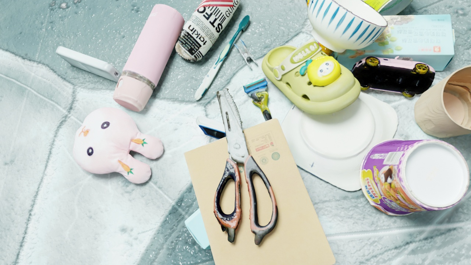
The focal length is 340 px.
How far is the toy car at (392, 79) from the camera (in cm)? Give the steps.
Edges: (351, 69), (432, 82)
Physical size: about 12.8 cm
Apparent size = sqrt((432 - 351)^2 + (82 - 69)^2) = 82 px
Distance = focal length * physical size / apparent size = 340 * 12.8 / 82 = 53.1 cm
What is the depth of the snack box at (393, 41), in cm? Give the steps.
Edges: (337, 53), (454, 53)
Physical size: about 19.0 cm
Apparent size = 454 - 337 = 117 px
Distance = focal length * physical size / apparent size = 340 * 19.0 / 117 = 55.2 cm
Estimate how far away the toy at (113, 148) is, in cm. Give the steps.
Edges: (75, 134), (151, 173)
Physical size: about 15.0 cm
Apparent size = sqrt((151 - 75)^2 + (173 - 134)^2) = 85 px
Distance = focal length * physical size / apparent size = 340 * 15.0 / 85 = 60.0 cm
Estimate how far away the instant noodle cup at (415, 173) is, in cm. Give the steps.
Edges: (360, 177), (469, 177)
Physical size: about 14.4 cm
Apparent size = 469 - 360 = 109 px
Distance = focal length * physical size / apparent size = 340 * 14.4 / 109 = 44.9 cm
